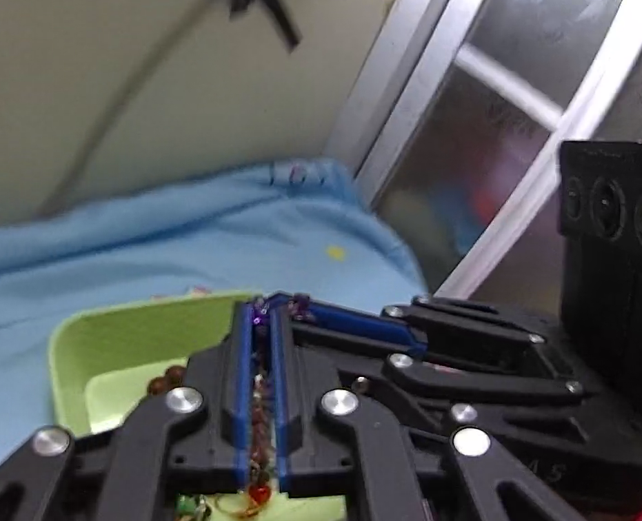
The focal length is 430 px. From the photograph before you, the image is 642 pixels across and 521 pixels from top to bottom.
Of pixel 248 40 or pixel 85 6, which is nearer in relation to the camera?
pixel 85 6

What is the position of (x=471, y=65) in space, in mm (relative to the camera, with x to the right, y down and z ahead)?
(206, -247, 493)

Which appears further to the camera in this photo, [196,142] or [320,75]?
[320,75]

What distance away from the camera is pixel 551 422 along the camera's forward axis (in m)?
0.098

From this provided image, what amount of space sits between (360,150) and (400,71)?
5.15 inches

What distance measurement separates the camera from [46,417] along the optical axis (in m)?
0.215

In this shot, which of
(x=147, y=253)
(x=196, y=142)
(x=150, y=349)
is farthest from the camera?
(x=196, y=142)

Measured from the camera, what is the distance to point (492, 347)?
0.490 ft

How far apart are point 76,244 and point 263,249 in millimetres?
189

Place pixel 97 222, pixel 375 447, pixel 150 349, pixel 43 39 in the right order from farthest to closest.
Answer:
1. pixel 97 222
2. pixel 150 349
3. pixel 43 39
4. pixel 375 447

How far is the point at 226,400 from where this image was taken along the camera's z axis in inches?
3.18

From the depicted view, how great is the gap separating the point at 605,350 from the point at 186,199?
34.8 centimetres

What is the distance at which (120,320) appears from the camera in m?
0.247

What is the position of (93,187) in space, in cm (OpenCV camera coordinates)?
(-19.6, -6.2, 32.6)

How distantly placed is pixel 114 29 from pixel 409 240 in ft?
1.672

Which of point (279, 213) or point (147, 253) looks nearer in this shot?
point (147, 253)

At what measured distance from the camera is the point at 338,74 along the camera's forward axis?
492 millimetres

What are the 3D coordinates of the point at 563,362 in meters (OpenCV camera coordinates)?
(0.084, 0.036, 0.126)

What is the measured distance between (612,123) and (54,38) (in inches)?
21.20

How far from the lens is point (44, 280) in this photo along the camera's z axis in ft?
0.884

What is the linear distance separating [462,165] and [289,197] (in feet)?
0.824

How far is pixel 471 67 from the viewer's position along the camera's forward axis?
0.494 metres

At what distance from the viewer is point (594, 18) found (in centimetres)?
37.7
